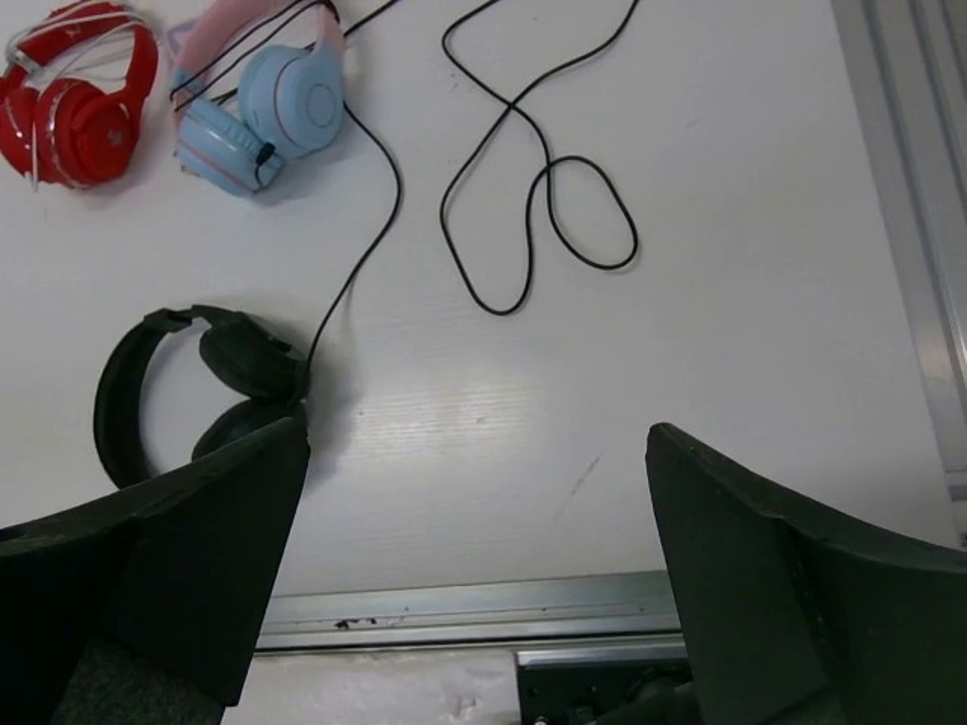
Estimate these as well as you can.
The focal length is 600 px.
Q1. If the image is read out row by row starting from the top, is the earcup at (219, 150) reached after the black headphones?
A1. no

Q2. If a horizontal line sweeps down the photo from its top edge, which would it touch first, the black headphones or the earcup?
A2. the earcup

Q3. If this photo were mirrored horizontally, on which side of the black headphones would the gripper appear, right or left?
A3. left

